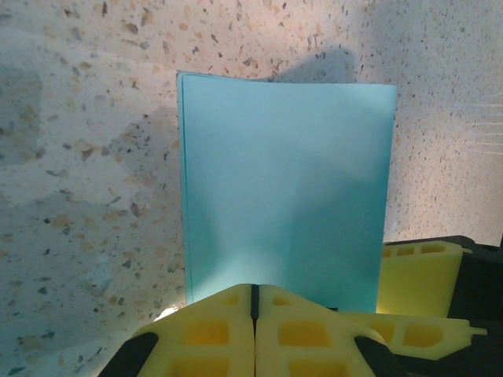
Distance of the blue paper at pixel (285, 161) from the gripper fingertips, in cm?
About 4.7 centimetres.

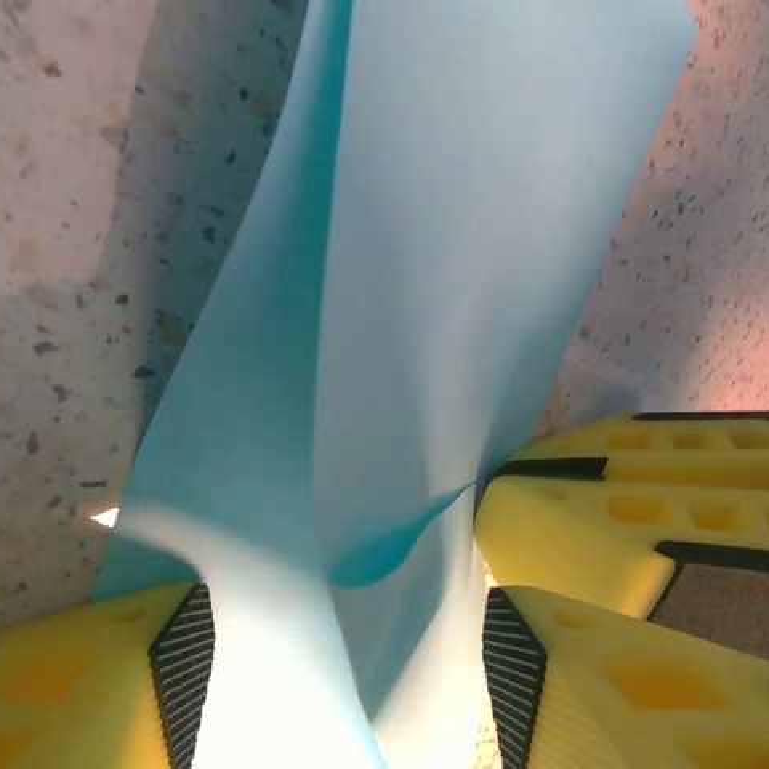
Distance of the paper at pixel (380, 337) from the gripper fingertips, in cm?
About 4.2 centimetres.

